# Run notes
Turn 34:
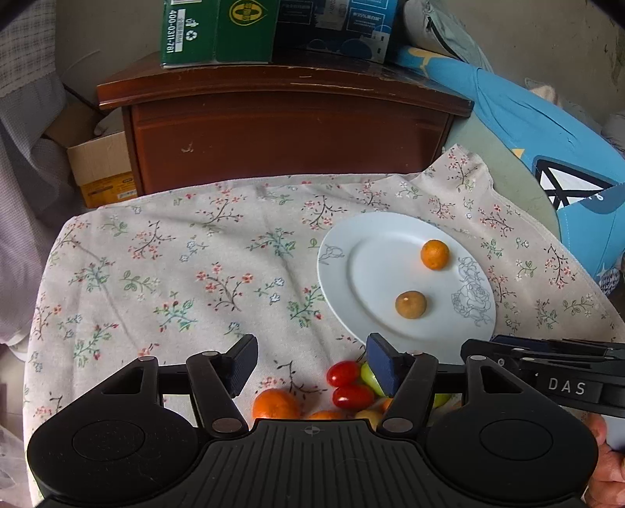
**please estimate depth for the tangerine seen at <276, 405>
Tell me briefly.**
The camera is 17.5cm from the tangerine seen at <276, 405>.

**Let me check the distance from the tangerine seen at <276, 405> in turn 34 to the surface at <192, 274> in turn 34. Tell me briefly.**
It's about 15.4cm.

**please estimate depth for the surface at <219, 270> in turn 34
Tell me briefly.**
About 27.2cm.

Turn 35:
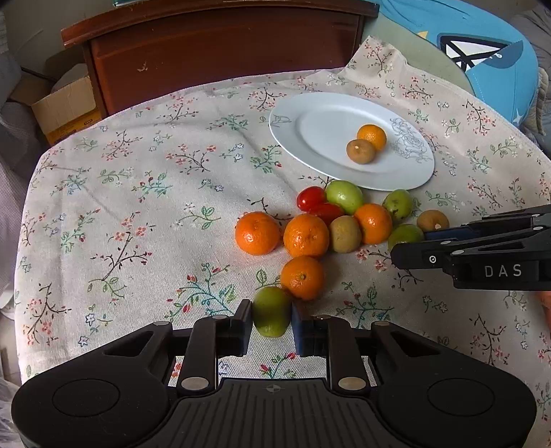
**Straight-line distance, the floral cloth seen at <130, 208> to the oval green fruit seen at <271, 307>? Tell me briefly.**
16.4cm or so.

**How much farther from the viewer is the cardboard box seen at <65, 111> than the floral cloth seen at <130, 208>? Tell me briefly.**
The cardboard box seen at <65, 111> is farther by 11.9cm.

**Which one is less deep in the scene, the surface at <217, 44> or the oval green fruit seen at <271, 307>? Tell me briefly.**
That would be the oval green fruit seen at <271, 307>.

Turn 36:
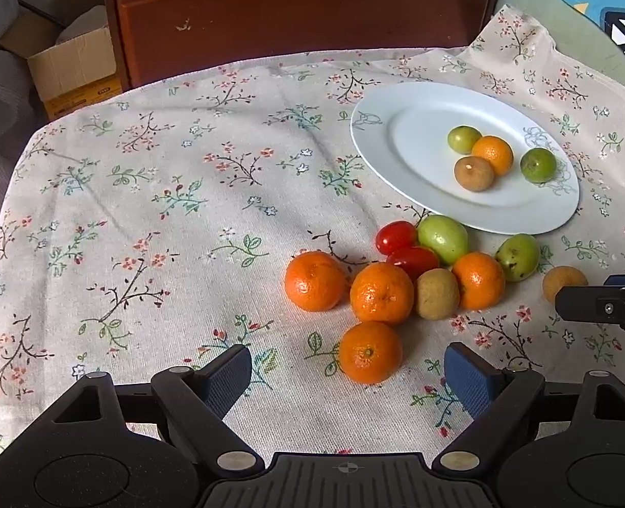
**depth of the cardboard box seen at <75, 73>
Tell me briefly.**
Approximately 38.5cm.

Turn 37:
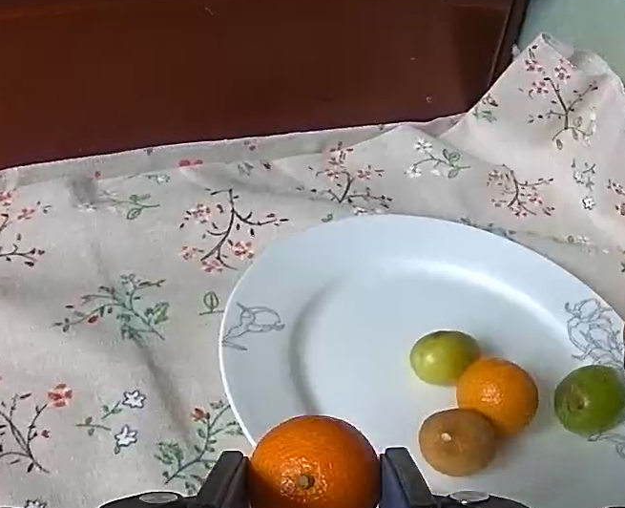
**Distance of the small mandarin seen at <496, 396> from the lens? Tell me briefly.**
Looks like 26.4cm.

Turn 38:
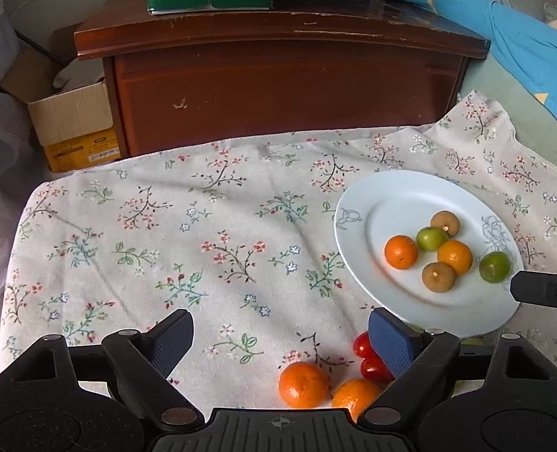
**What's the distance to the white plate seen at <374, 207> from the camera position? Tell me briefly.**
The white plate seen at <374, 207> sits about 33.7cm away.

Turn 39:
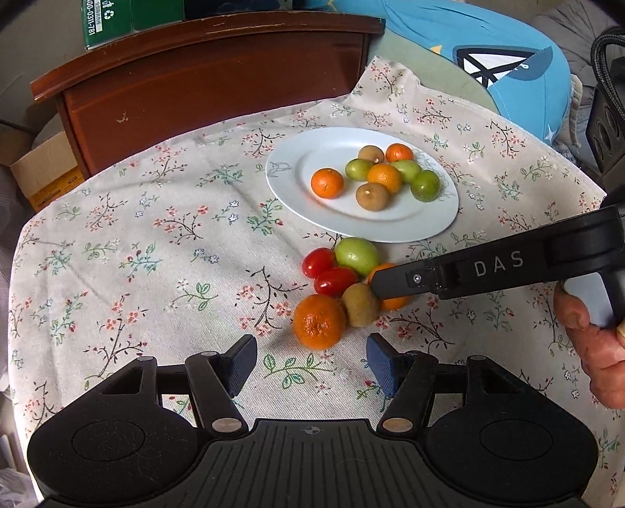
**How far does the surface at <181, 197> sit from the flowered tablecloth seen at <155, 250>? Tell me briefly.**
Estimated: 6.9cm.

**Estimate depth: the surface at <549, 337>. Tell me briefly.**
Roughly 18.4cm from the viewpoint.

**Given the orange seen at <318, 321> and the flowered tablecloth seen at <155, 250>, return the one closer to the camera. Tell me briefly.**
Closer: the orange

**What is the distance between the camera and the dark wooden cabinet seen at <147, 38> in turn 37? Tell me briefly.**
It's roughly 34.8cm from the lens.

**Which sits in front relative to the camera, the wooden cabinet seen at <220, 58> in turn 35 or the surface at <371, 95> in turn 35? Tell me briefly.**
That's the wooden cabinet seen at <220, 58> in turn 35.

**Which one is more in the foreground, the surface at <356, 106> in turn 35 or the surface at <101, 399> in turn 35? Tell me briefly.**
The surface at <101, 399> in turn 35 is closest.

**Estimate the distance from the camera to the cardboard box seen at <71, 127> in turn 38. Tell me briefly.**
The depth is 41.5cm.

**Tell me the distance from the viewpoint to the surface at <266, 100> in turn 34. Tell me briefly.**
Maybe 27.9cm.

